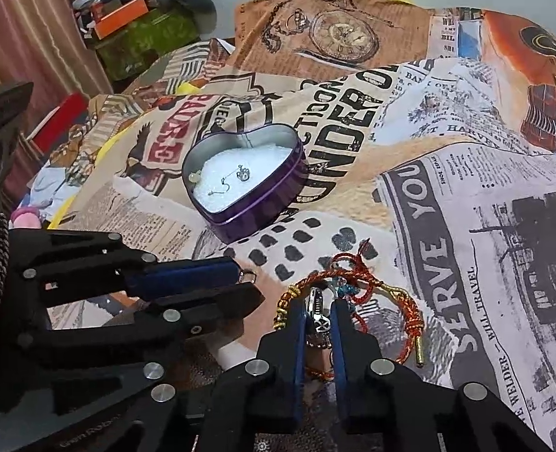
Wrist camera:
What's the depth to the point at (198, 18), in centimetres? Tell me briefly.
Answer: The point at (198, 18) lies at roughly 142.2 cm from the camera.
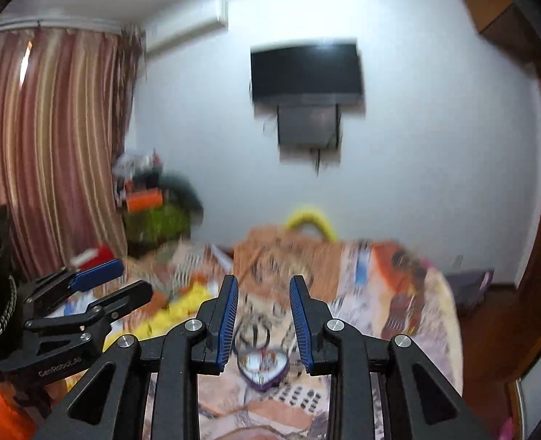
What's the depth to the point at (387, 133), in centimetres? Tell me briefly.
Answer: The point at (387, 133) lies at roughly 124.4 cm from the camera.
